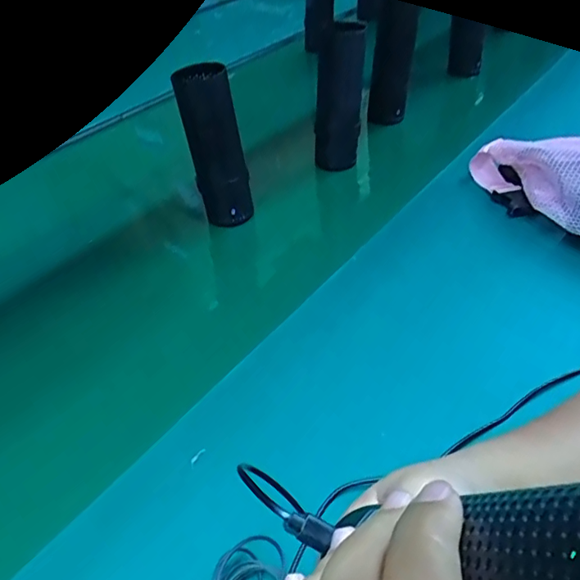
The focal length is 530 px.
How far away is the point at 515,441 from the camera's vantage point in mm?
306

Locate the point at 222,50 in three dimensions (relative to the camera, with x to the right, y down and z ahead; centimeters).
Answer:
(-13.2, -46.8, 103.5)

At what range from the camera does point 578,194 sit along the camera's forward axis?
1.641 ft

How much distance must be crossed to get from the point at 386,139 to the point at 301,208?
0.20 meters

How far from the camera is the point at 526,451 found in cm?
29.9

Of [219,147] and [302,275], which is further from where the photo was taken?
[302,275]

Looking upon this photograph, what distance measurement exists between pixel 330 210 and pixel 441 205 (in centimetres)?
18.3

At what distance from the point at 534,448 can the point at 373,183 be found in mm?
579

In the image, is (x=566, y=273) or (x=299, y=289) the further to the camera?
(x=299, y=289)

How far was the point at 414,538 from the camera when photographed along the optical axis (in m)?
0.12

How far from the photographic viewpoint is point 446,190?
58.9 cm

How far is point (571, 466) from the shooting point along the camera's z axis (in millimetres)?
289

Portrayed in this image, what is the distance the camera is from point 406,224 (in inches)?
22.16

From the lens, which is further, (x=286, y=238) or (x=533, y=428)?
(x=286, y=238)

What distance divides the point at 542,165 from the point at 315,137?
0.27 meters

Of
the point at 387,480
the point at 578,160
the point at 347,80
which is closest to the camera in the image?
the point at 387,480

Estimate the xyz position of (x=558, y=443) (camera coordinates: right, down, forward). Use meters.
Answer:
(0.153, 0.087, 0.301)

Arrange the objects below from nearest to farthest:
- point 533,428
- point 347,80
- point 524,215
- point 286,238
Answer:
point 533,428
point 524,215
point 347,80
point 286,238

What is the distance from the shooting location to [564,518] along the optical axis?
96mm

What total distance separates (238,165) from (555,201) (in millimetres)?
319

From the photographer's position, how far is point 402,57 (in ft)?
2.34

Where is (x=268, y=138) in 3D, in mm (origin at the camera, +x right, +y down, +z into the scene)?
(-28, -198, 695)

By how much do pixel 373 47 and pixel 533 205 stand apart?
1.053 feet
